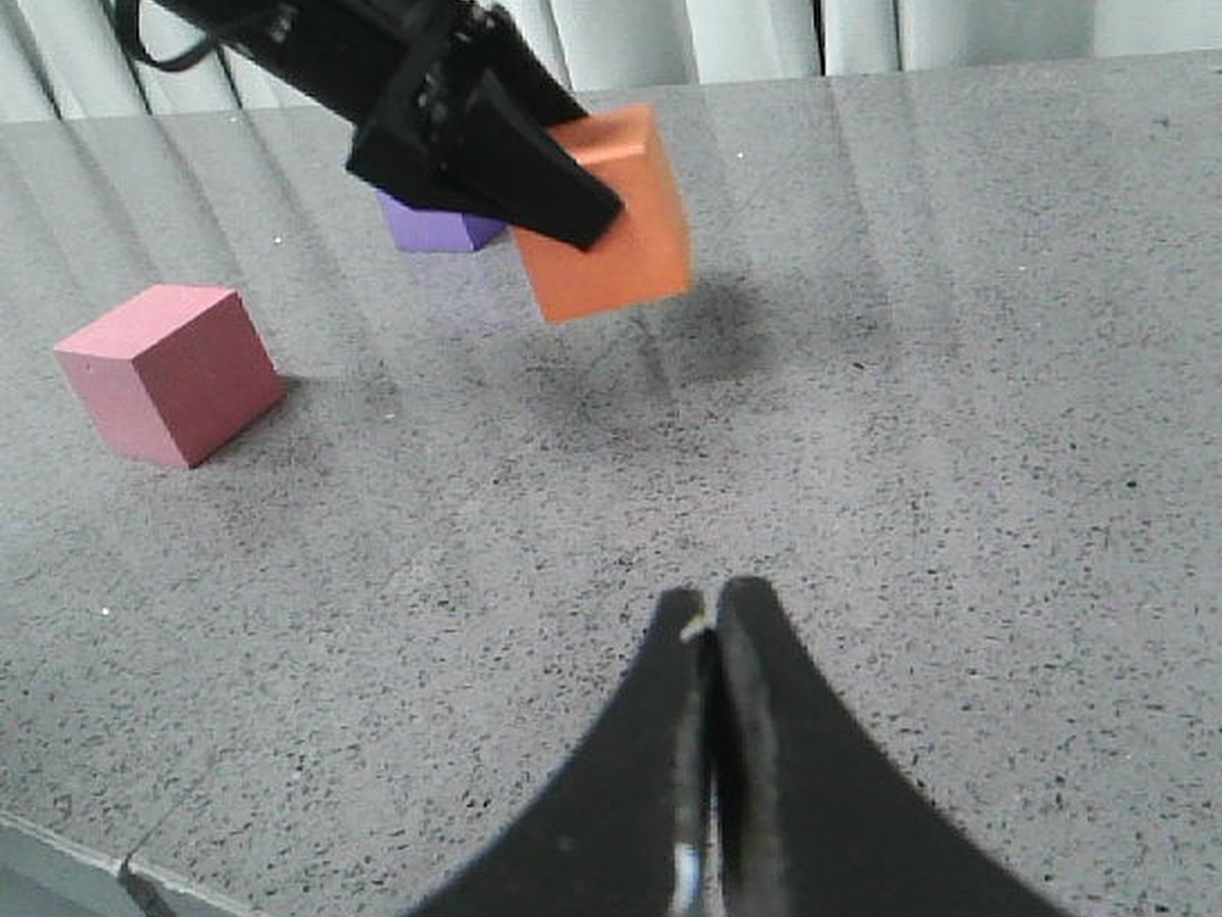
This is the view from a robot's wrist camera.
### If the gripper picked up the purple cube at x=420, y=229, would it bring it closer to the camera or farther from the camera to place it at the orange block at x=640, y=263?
closer

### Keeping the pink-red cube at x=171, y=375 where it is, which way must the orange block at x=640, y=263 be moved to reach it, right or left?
left

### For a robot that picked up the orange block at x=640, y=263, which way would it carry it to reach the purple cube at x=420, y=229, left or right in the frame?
left

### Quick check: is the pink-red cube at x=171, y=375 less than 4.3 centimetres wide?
no

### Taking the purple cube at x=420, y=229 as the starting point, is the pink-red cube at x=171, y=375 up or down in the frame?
down

